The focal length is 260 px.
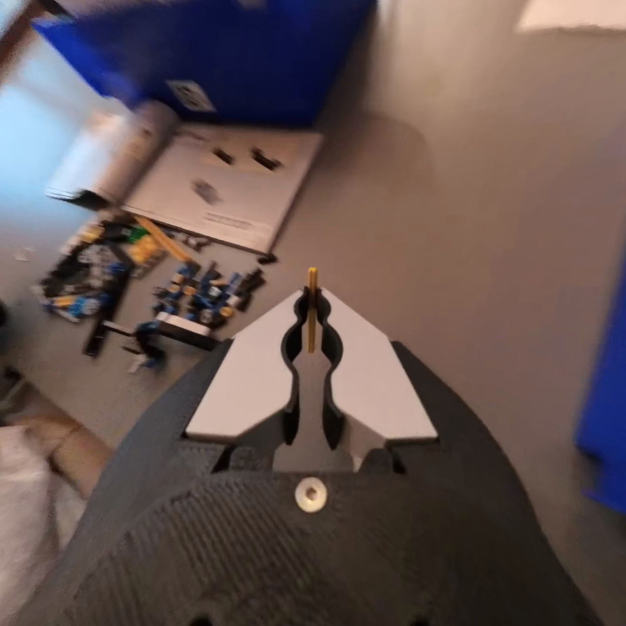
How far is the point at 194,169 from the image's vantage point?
0.275m

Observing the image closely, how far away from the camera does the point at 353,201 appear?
215mm

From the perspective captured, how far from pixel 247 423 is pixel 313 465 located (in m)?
0.123

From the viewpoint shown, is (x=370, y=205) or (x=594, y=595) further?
(x=370, y=205)

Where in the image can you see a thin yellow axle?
(311, 315)

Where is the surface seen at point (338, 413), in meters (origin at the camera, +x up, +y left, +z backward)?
(-0.027, -0.007, -0.070)

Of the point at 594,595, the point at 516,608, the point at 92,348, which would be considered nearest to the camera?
the point at 516,608

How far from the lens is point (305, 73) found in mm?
213

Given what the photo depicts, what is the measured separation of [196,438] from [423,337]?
147mm

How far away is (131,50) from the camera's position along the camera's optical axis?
241 millimetres

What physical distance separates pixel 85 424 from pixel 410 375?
0.912 feet

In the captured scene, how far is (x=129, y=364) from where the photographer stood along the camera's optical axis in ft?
0.757

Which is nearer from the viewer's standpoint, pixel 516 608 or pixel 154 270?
pixel 516 608

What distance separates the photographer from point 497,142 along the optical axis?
19.4cm

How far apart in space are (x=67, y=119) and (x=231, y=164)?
1.159ft

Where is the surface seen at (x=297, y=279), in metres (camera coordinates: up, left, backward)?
(0.027, 0.013, -0.209)

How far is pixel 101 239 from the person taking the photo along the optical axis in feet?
0.924

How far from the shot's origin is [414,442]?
63 mm
